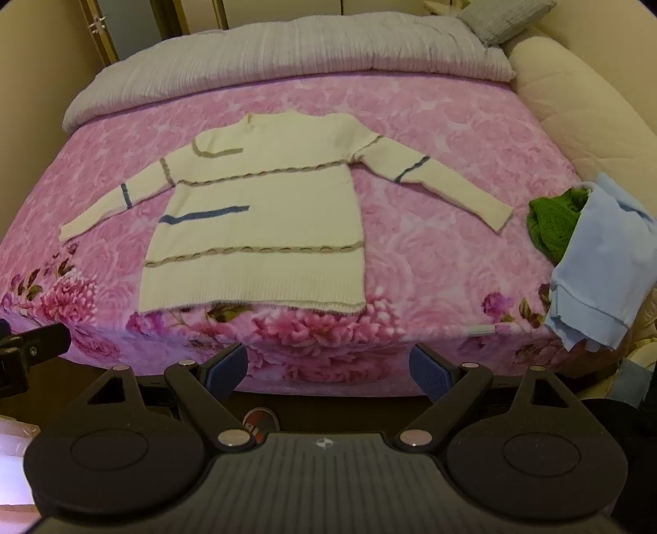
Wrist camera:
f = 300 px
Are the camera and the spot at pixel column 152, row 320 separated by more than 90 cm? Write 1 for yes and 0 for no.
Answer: 0
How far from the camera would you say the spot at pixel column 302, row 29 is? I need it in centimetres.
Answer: 91.0 cm
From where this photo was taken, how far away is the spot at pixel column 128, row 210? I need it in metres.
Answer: 0.686 m
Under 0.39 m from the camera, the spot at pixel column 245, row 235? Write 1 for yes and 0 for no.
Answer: 0
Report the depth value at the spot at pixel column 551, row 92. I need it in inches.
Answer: 25.8 in
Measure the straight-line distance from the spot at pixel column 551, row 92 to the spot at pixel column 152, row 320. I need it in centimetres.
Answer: 129.4 cm
